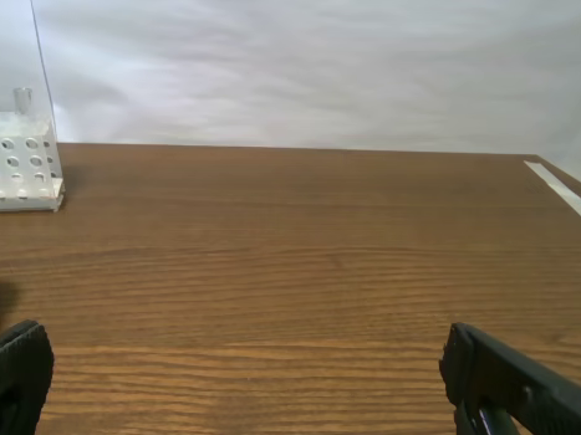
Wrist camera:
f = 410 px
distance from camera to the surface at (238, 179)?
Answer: Roughly 0.536m.
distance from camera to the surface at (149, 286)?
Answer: Roughly 0.349m.
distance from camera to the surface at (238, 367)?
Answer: Roughly 0.294m.
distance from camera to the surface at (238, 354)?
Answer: Roughly 0.302m.
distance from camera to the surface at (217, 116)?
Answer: Roughly 0.597m.
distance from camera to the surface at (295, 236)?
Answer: Roughly 0.443m.
